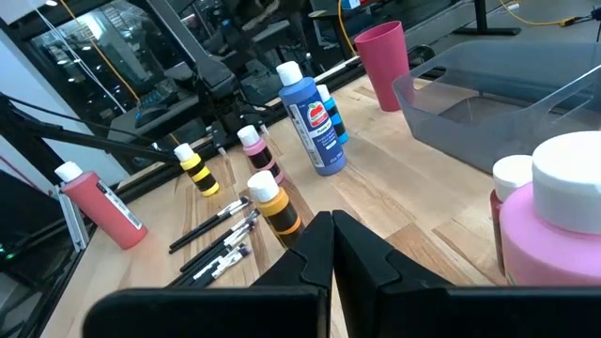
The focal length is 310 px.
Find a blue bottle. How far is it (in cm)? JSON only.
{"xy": [299, 94], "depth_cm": 38.4}
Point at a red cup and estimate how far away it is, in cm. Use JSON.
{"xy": [380, 41], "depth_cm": 46.0}
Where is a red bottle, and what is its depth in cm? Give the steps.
Pixel: (86, 189)
Endpoints: (62, 165), (138, 241)
Span in the image = sqrt((138 - 62)^2 + (241 - 165)^2) = 107 px
Physical span: about 16.4 cm
Depth = focal length * physical span / span in the image = 310 * 16.4 / 107 = 47.5 cm
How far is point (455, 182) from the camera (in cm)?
33.7
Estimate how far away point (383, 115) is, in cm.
53.5
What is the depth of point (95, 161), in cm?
290.0
